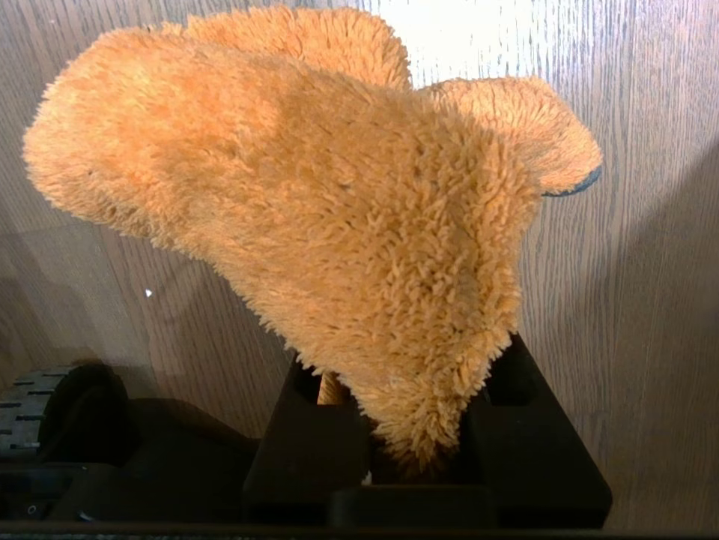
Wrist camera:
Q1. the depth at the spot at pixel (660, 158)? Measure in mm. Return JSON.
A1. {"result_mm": 421}

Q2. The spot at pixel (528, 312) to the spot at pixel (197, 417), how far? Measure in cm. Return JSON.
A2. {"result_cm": 37.1}

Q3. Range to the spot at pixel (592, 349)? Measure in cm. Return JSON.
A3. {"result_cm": 50.0}

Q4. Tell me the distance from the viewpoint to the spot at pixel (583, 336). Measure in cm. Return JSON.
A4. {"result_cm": 49.2}

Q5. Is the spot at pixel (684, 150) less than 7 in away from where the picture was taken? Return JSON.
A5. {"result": false}

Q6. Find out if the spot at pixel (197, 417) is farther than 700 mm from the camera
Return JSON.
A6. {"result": false}

